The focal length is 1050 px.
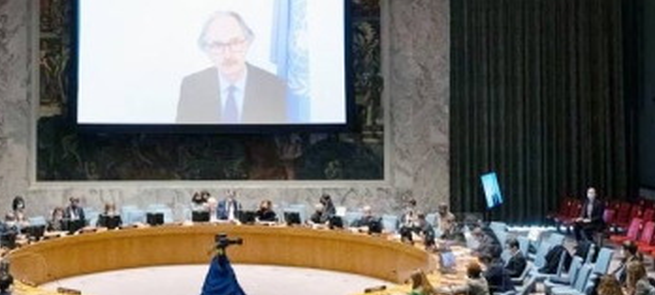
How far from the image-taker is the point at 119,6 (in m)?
20.8

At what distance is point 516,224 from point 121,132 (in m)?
8.43

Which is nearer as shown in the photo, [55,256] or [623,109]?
[55,256]

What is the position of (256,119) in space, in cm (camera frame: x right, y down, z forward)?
(-142, -57, 2114)

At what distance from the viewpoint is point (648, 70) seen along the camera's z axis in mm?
22458

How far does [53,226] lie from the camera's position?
17055 mm

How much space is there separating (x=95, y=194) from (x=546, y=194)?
9.37 m

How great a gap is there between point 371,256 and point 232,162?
17.8 ft

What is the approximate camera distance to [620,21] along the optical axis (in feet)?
73.9

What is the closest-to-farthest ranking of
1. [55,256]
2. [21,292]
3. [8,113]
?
[21,292] → [55,256] → [8,113]

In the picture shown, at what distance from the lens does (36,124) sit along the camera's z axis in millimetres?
21025

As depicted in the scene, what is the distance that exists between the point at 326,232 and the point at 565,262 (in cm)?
433

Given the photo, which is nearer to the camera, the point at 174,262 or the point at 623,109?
the point at 174,262

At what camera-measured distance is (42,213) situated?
20.9 m

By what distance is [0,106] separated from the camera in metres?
21.0

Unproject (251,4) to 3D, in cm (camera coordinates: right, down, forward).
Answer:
(-153, -288, 2114)

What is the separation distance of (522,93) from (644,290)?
35.1 feet

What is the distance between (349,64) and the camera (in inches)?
839

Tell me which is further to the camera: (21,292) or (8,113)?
(8,113)

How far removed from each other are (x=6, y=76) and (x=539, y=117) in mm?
11007

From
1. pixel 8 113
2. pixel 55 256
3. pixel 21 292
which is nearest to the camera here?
pixel 21 292

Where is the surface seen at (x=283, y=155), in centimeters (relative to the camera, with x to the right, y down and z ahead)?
(-91, 16, 2175)

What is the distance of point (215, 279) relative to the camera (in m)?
14.7
